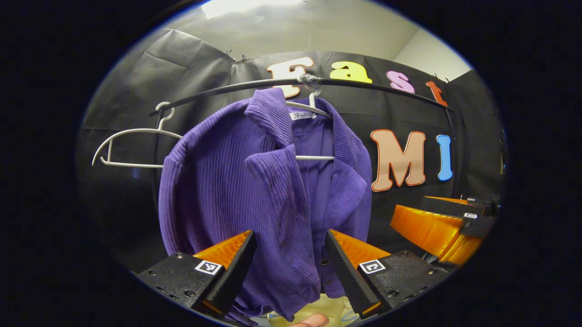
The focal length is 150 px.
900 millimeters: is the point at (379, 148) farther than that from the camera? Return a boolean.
False
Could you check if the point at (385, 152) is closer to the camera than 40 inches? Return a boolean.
True
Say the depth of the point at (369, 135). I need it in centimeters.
Approx. 50.9 centimeters.
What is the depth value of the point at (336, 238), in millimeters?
Approx. 118 millimeters.
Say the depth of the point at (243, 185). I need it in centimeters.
Approx. 12.8 centimeters.
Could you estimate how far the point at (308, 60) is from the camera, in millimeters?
Approx. 591 millimeters.
